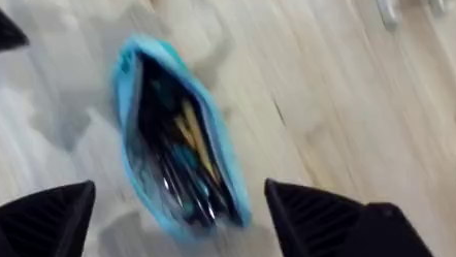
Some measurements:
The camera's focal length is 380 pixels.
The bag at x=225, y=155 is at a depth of 36.7 cm.
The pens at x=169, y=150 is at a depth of 40.2 cm.
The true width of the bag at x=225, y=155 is 10.2 cm.
